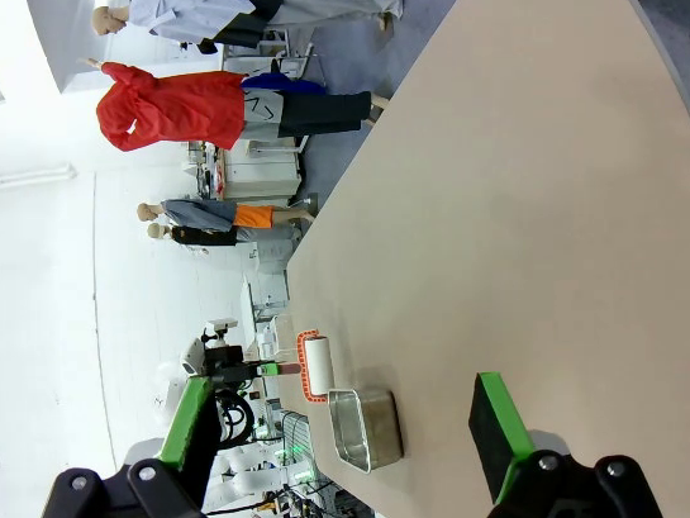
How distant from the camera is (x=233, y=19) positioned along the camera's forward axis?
2041mm

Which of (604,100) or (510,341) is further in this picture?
(510,341)

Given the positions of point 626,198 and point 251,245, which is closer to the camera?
point 626,198

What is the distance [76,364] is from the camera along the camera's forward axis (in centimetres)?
456.5

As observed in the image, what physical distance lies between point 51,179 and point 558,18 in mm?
6193

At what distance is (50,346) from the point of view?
176.89 inches

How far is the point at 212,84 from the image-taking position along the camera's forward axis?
2.446 m

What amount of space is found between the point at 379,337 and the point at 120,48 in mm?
4946

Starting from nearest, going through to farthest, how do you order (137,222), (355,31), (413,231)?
(413,231), (355,31), (137,222)

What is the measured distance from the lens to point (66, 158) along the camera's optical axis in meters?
5.012

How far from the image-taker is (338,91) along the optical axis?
331.4cm

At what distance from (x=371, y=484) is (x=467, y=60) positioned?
704 millimetres

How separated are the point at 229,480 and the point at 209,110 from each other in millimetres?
1960

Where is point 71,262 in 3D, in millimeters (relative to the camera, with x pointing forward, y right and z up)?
(4870, -3296, -30)

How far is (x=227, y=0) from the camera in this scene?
6.490 ft

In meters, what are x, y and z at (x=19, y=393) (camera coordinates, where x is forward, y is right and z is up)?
(4.204, -3.763, -1.520)

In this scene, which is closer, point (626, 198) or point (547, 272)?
point (626, 198)

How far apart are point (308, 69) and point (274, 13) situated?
204.6 cm

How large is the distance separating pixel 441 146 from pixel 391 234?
0.169m

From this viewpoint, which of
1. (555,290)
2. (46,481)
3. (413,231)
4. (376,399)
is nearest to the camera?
(555,290)

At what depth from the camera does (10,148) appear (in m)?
4.316

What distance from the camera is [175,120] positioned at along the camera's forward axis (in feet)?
7.845

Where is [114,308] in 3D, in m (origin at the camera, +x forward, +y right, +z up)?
(4.917, -2.707, -0.567)
